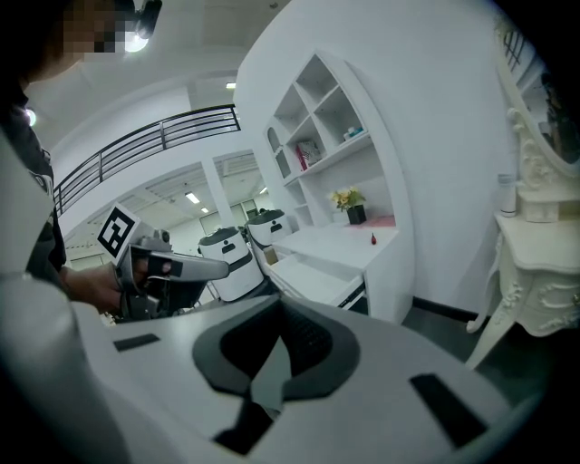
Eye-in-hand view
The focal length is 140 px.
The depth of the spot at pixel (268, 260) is 150 centimetres.
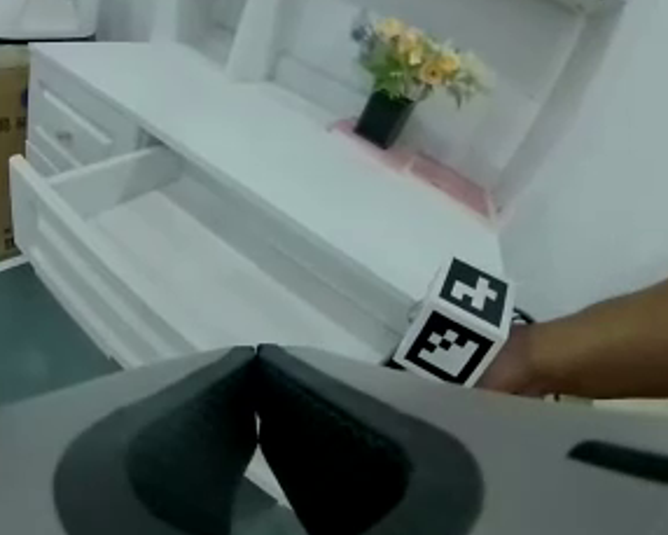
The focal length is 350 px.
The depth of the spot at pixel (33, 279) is 91 centimetres.
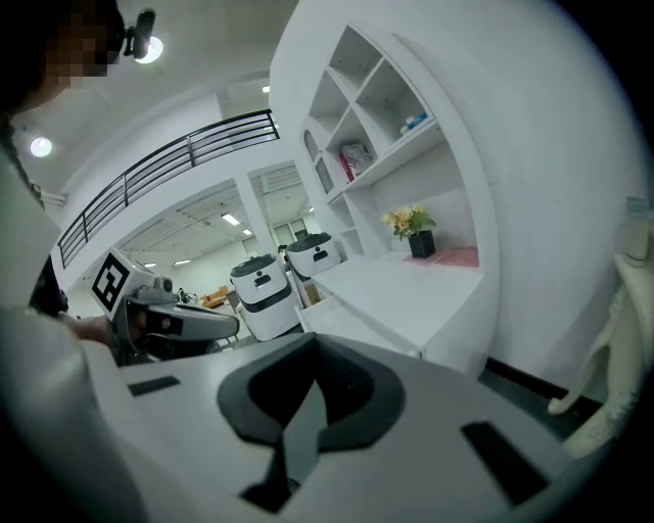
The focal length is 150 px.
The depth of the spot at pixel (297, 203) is 408 centimetres.
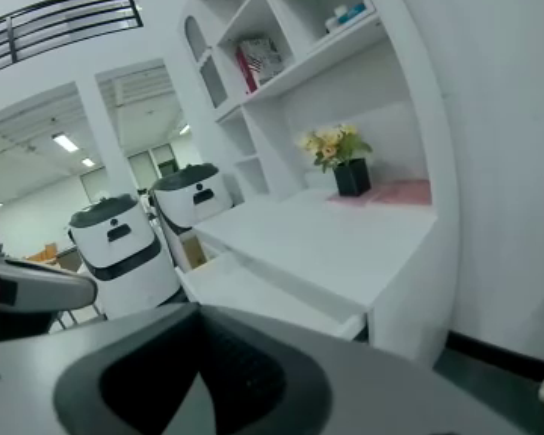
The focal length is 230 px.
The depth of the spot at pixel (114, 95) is 239 centimetres.
